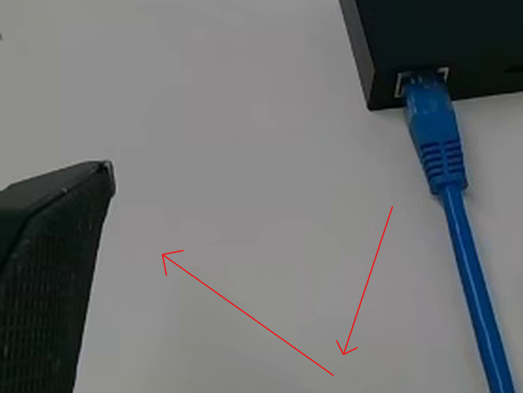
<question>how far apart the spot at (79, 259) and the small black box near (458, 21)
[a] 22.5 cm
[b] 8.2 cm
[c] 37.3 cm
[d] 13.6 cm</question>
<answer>[d]</answer>
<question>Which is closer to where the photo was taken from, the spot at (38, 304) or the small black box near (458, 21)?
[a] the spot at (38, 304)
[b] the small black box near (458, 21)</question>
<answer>[a]</answer>
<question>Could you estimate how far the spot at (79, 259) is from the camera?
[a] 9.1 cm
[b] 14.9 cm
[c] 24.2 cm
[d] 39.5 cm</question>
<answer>[a]</answer>
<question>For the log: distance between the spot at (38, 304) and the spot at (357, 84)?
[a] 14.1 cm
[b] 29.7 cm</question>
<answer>[a]</answer>
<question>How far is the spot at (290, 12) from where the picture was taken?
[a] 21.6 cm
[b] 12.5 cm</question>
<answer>[a]</answer>
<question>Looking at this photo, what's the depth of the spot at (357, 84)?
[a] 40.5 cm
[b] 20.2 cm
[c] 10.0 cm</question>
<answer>[b]</answer>
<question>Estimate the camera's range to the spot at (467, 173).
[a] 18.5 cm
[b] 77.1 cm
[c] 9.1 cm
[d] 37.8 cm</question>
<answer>[a]</answer>
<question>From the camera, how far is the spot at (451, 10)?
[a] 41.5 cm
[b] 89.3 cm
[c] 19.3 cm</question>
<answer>[c]</answer>
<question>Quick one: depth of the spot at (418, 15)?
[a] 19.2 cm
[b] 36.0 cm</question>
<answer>[a]</answer>
